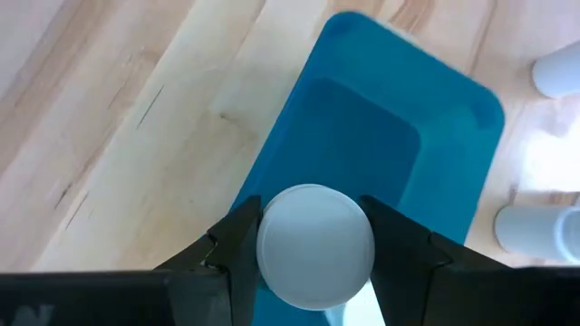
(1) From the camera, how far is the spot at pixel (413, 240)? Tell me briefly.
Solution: The spot at pixel (413, 240) is at a depth of 0.070 m.
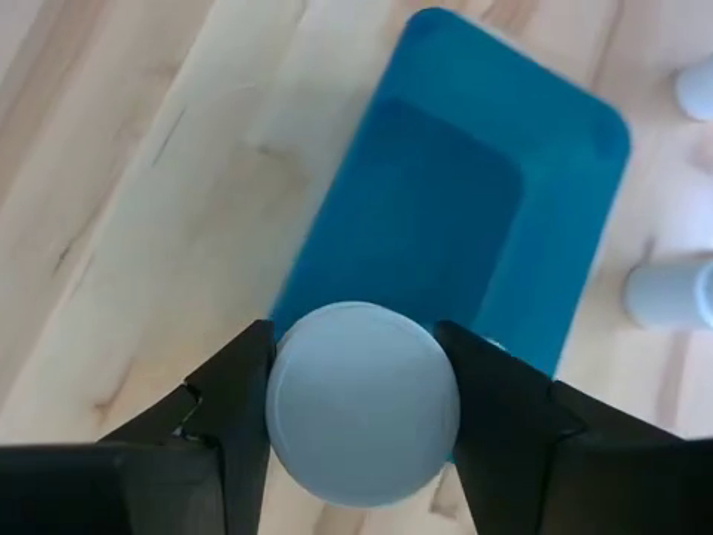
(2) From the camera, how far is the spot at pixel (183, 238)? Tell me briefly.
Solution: The spot at pixel (183, 238) is at a depth of 0.243 m.
